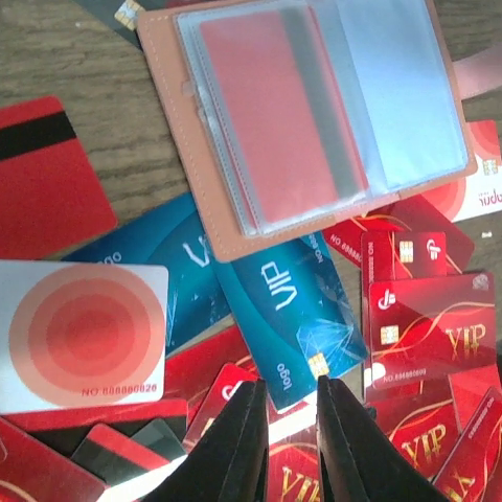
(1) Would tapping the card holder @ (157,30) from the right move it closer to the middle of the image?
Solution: no
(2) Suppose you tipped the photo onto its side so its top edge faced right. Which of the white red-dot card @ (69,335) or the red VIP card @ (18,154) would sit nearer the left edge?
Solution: the white red-dot card
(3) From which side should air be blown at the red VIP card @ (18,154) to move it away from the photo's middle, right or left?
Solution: right
